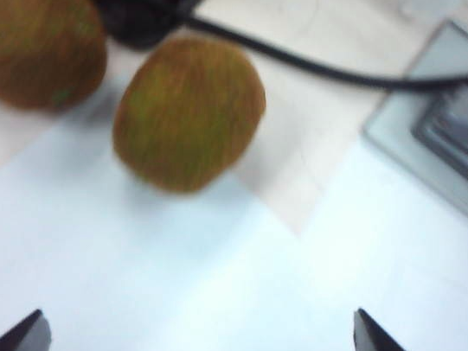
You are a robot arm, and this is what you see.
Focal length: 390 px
Say how far the tool tip is from the kiwi seen at (190,111). In cm, please. Answer in JSON. Answer: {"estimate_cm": 7.6}
